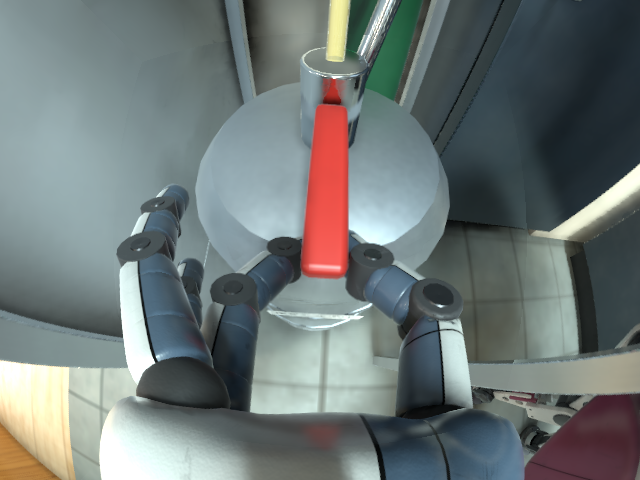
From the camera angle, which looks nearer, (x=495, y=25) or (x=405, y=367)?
(x=405, y=367)

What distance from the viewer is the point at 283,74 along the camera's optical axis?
0.434 metres

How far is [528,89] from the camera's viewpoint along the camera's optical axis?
0.756 feet

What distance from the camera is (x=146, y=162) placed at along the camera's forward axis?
0.672 feet

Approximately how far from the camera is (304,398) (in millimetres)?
514

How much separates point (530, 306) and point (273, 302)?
0.782 metres

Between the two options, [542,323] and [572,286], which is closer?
[542,323]

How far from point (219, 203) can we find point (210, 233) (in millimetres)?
30

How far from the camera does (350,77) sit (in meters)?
0.132

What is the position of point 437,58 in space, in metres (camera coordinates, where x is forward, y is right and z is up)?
(0.360, 0.210, 0.325)

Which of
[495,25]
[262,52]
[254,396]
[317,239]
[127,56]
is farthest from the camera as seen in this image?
[254,396]

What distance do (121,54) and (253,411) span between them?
0.648 metres

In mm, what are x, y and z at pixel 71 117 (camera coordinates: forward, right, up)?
(103, -163, 80)

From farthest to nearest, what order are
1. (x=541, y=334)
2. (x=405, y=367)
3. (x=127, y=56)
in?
1. (x=541, y=334)
2. (x=127, y=56)
3. (x=405, y=367)

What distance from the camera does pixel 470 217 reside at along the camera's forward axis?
560 millimetres

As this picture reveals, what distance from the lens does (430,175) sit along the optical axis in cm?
20.3

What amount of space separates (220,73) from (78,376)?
873mm

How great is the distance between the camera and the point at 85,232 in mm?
136

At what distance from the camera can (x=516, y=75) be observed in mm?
219

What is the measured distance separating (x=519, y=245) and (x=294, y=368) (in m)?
0.771

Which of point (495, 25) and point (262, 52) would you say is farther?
point (262, 52)

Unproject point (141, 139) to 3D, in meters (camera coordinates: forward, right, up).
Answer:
(0.190, -0.163, 0.092)

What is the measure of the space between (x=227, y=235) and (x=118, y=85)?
158mm
